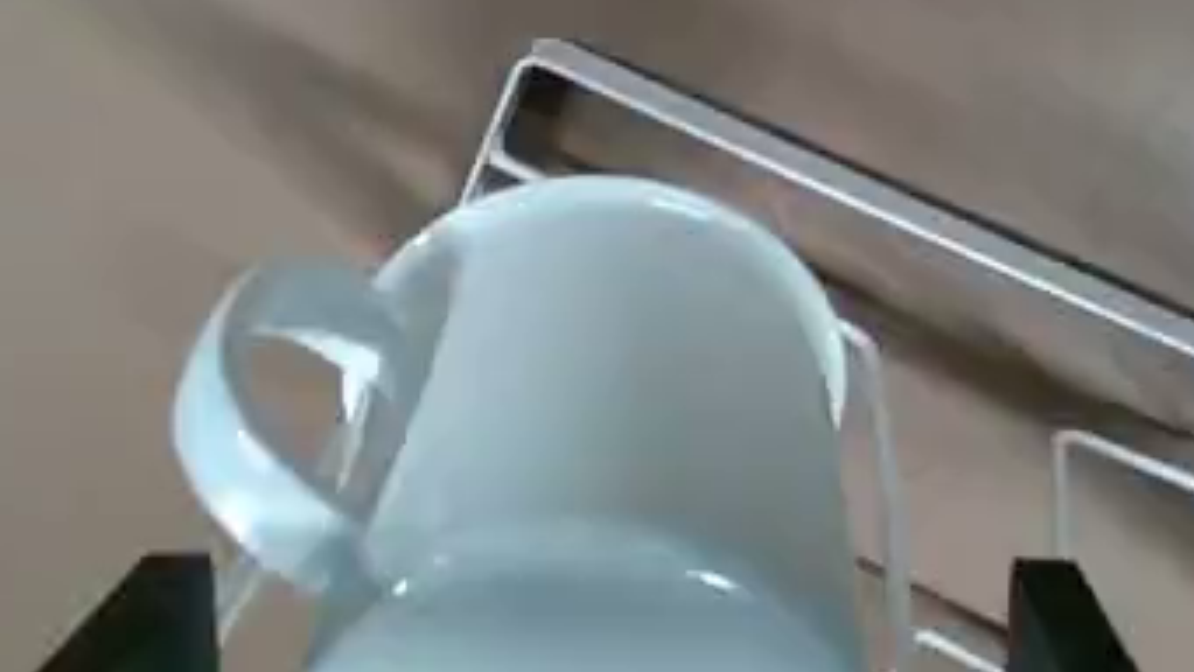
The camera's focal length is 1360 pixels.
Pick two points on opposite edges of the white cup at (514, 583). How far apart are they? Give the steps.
True span: about 6.8 cm
Edges: (308, 659), (838, 466)
Span in the image = sqrt((838 - 308)^2 + (659 - 466)^2) = 564 px
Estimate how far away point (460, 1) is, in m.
0.296
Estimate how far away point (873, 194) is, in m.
0.297
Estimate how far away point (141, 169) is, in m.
0.325
